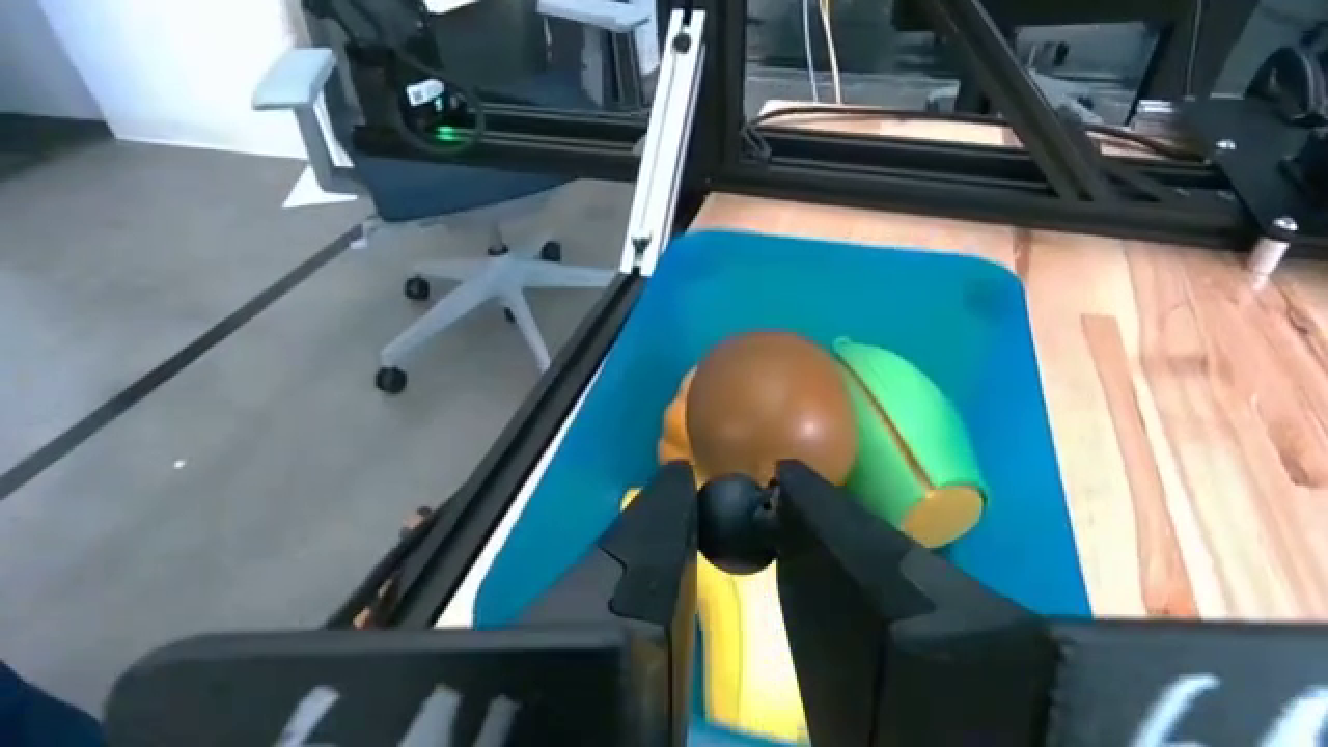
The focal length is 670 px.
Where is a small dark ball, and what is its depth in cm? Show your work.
Location: (735, 532)
Opposite edges: (736, 476), (736, 573)
Size in the image = 573 − 476 = 97 px
Actual size ≈ 1.5 cm
Distance from the camera = focal length × actual size / size in the image = 670 × 1.5 / 97 = 10.4 cm
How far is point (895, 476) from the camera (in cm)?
20.1
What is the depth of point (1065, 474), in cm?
25.2
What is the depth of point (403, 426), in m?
1.49
